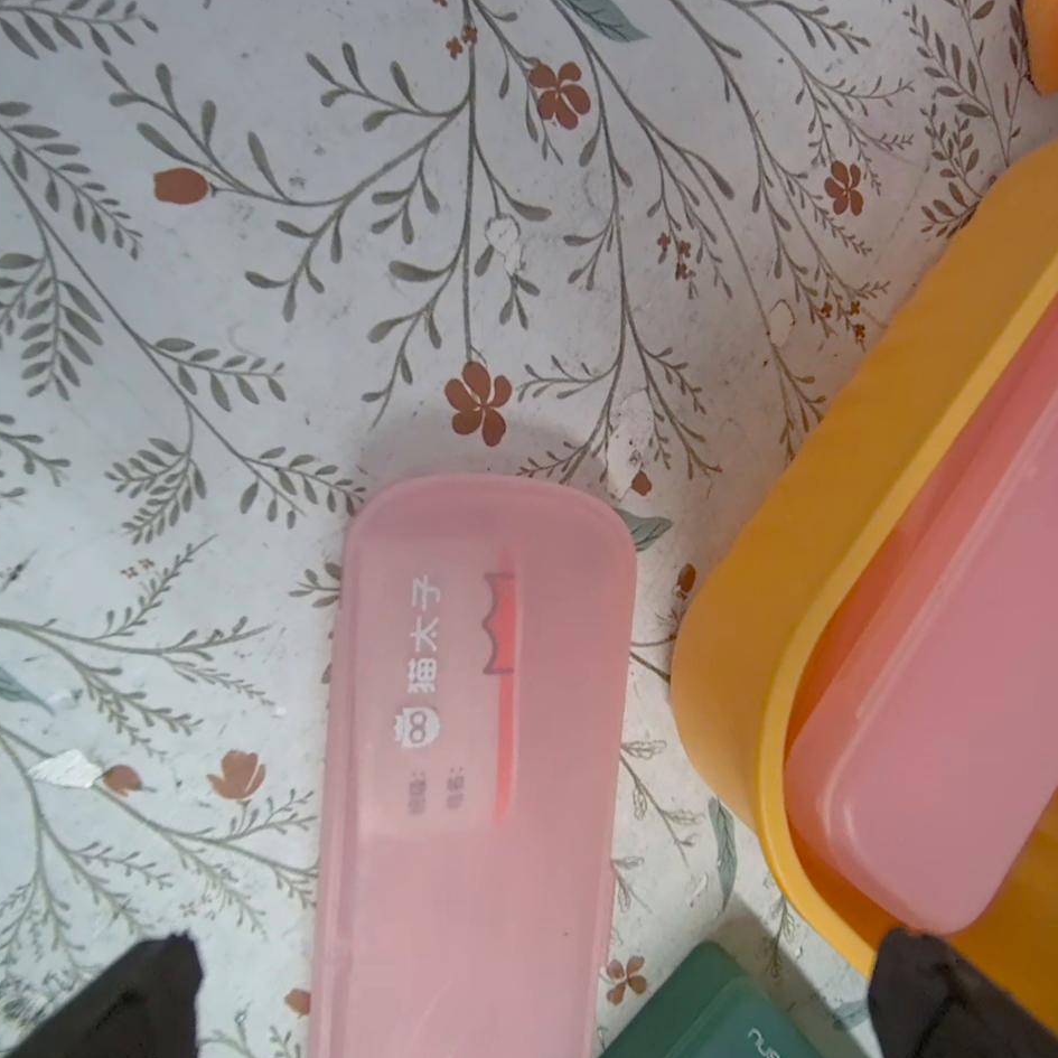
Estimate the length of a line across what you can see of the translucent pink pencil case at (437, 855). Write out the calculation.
Actual size ≈ 7.3 cm
Opposite edges: (320, 847), (609, 869)
Apparent size = √((609 − 320)² + (869 − 847)²) = 290 px
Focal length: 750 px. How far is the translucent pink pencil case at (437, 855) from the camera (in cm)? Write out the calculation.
Depth = focal length × actual size ÷ apparent size = 750 × 7.3 ÷ 290 = 18.9 cm
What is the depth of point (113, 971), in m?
0.09
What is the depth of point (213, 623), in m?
0.18
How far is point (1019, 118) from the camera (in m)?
0.23
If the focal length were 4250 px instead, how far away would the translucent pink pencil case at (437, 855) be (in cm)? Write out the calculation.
Depth = focal length × actual size ÷ apparent size = 4250 × 7.3 ÷ 290 = 107.0 cm
